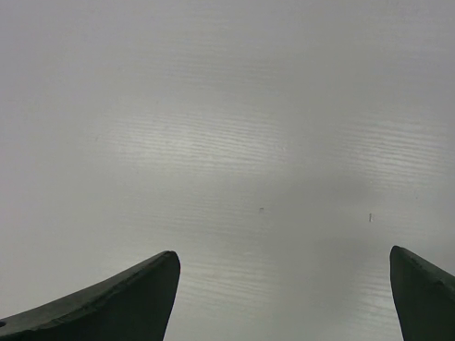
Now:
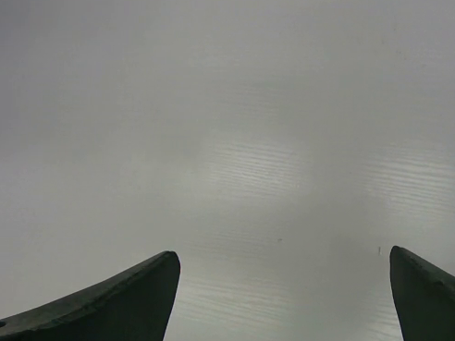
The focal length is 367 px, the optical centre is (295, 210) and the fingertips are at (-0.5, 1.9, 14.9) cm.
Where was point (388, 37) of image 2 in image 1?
out of view
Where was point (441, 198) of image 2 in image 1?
[436, 160]
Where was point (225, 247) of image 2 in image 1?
[205, 219]
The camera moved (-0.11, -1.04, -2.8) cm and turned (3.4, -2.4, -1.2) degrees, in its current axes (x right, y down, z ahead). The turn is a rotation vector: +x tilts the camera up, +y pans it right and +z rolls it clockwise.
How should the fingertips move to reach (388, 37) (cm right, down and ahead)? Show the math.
Same point in image 1: out of view, so can't triangulate
Estimated depth: about 31.7 cm
Right of the camera: about 8.1 cm
Down from the camera: about -15.1 cm
Offset = (right, down, depth) - fingertips = (8.1, -15.1, 31.7) - (-0.5, 1.9, 14.9) = (8.6, -17.0, 16.8) cm
Between the fingers? no
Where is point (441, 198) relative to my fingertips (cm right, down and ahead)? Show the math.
Same point in image 1: (436, 160)
Lens distortion: small
Without the rotation = (436, 160) rotated by (-3.4, 2.4, 1.2) degrees = (454, 185)
Parallax in x = 454 - 441 = 13 px
Pixels from centre = 454 - 295 = 159 px
Depth = (focal length * move right - pixels from centre * move ahead) / parallax = (367 * (-0.11) - 159 * (-2.8)) / 13 = (-40.37 - (-445.2)) / 13 = 404.83 / 13 = 31.1 cm
Right of the camera = (x - centre x) * depth / focal length = (441 - 295) * 31.1 / 367 = 12.4 cm
Down from the camera = (y - centre y) * depth / focal length = (198 - 210) * 31.1 / 367 = -1.0 cm
Offset = (right, down, depth) - fingertips = (12.4, -1.0, 31.1) - (-0.5, 1.9, 14.9) = (12.9, -2.9, 16.2) cm
Between the fingers? no
